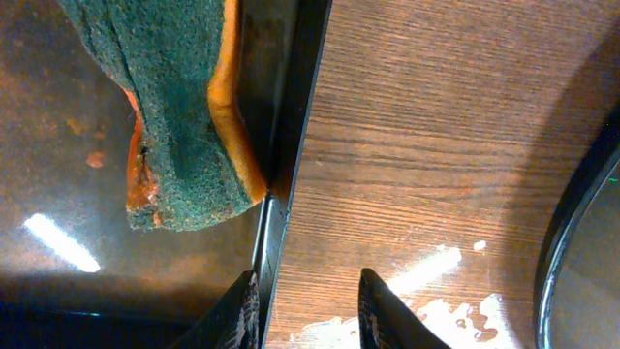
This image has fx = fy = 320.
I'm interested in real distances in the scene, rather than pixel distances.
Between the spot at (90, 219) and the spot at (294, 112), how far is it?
11.5 cm

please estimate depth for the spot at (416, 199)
16.7 cm

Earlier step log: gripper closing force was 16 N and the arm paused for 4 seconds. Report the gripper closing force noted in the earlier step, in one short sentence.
The gripper closing force was 16 N.

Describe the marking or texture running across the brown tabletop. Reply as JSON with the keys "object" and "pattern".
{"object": "brown tabletop", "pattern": "wood grain lines"}

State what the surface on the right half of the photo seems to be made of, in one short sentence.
It seems to be made of wood or a wood-look laminate.

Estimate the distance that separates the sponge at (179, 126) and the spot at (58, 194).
8.4 cm

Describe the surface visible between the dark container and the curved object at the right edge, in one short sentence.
It is a brown, wood-look surface with bright patches of reflected light.

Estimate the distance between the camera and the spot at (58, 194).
14.7 cm

